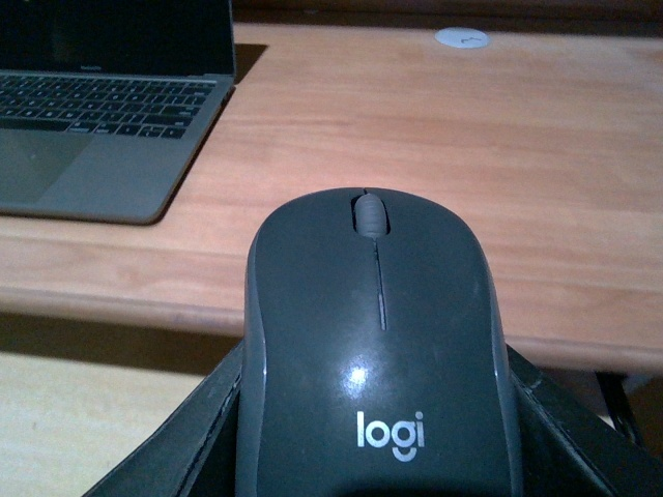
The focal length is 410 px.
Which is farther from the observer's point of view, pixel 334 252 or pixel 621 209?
pixel 621 209

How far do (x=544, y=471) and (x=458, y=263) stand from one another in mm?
42

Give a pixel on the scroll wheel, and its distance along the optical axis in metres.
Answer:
(368, 212), 0.098 metres

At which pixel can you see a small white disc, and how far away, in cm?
(461, 37), 53.4 cm

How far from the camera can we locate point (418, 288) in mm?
84

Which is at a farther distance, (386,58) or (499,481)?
(386,58)

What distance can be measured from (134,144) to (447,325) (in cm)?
32.3

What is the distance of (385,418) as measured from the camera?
6.8cm

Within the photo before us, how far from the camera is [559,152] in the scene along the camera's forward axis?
0.345m

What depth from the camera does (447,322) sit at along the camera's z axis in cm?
8.0

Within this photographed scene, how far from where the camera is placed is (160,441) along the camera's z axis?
0.064m

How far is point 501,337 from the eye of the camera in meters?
0.082

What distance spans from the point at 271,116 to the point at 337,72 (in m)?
0.117

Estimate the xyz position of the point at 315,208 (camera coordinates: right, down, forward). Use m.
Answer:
(-0.004, -0.011, 0.100)

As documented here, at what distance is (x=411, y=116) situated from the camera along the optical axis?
0.386 meters

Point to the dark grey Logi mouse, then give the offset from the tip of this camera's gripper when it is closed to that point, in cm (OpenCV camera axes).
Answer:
[378,310], offset (0.1, -1.2, -2.1)

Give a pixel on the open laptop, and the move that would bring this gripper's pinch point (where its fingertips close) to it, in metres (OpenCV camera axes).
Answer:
(93, 124), offset (-0.212, -0.133, 0.250)

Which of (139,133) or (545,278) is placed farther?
(139,133)

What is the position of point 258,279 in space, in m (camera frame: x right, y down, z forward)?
(-0.015, 0.005, 0.087)

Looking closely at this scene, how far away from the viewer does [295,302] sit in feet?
0.268

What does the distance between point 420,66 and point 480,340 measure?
1.510 feet
